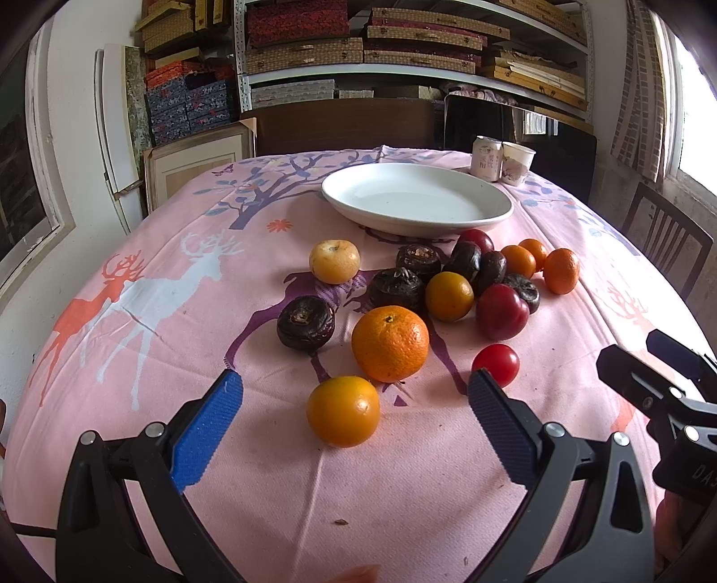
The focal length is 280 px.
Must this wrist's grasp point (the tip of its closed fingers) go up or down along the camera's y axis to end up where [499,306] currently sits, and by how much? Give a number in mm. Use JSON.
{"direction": "up", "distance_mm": 27}

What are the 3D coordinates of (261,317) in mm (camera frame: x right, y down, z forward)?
(-75, 17, 211)

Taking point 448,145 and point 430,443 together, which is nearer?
point 430,443

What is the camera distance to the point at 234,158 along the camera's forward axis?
106.7 cm

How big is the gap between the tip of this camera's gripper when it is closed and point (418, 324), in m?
0.047

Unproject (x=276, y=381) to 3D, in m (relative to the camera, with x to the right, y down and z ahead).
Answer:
(-0.051, 0.055, 0.167)

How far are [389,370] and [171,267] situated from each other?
267mm

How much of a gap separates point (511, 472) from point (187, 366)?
0.203 meters

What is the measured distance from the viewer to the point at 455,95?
90.3 centimetres

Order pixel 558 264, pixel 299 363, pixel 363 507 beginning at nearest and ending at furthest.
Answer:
pixel 363 507
pixel 299 363
pixel 558 264

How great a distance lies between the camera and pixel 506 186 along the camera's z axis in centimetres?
45.5

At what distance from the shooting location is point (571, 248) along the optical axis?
28.5 cm

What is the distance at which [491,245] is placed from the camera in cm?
23.9

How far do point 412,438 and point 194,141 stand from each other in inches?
56.84

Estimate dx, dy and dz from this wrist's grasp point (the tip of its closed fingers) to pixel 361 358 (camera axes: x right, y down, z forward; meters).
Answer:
(0.004, 0.001, 0.024)

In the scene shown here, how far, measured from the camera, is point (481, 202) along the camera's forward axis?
36.0 cm

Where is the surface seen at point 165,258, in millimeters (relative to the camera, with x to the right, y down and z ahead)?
(-230, -46, 276)

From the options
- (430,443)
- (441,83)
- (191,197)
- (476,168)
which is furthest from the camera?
(441,83)

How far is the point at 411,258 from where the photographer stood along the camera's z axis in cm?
23.4

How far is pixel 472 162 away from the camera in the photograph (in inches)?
19.21

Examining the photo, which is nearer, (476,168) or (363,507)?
(363,507)

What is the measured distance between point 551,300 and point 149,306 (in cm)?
39.1

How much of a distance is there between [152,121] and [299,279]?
159.8 cm

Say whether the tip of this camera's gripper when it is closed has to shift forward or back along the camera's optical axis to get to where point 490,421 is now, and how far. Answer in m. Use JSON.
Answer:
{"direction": "back", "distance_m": 0.046}

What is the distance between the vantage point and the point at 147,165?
1.006 metres

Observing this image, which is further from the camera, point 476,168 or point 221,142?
point 221,142

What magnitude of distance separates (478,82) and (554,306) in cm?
132.6
